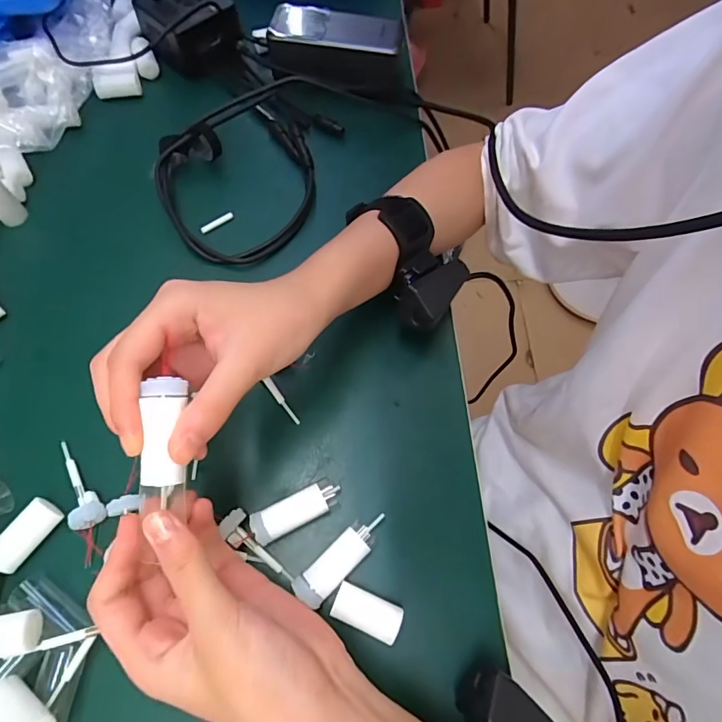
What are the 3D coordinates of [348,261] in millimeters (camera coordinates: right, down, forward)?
(-8, -63, 288)

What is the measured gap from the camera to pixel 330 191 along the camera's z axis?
17.90 inches

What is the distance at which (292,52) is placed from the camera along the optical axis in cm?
44.0

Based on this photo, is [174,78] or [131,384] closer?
[131,384]

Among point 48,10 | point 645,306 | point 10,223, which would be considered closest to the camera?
point 645,306

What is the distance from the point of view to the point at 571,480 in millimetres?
405

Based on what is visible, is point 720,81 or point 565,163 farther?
point 565,163

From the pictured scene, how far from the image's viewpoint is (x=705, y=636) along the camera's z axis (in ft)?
0.88

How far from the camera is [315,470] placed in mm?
315

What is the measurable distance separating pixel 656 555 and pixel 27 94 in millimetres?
639

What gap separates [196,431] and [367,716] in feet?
0.49

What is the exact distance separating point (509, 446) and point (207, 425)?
34.8 centimetres

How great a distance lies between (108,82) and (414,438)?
17.90 inches

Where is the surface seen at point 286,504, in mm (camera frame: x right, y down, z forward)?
(-47, 91, 287)

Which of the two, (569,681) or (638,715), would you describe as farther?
(569,681)

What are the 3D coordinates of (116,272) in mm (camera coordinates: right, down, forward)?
(-237, -86, 440)

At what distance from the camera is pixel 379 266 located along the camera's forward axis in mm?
305

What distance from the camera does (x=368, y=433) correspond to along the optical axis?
330mm

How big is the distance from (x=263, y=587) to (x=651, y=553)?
0.837 feet

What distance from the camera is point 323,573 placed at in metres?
0.27

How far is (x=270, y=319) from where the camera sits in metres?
0.23

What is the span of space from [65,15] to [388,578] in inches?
24.15

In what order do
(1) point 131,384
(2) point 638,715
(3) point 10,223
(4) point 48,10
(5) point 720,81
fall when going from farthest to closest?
(4) point 48,10 → (3) point 10,223 → (2) point 638,715 → (5) point 720,81 → (1) point 131,384
